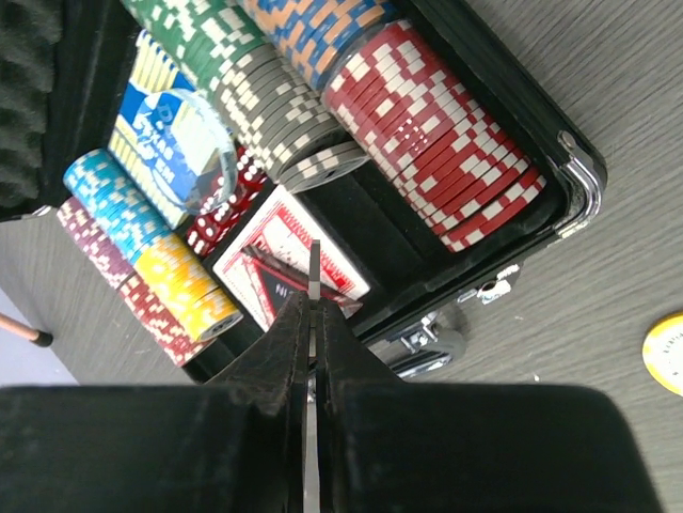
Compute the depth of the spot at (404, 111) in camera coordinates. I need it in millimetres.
Roughly 144 mm.
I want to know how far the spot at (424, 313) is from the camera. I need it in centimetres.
Roughly 19.0 cm.
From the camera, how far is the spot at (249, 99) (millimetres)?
Roughly 175 mm.
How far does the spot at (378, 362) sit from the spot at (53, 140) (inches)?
Roughly 10.9 in.
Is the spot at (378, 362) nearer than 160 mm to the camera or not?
Yes.
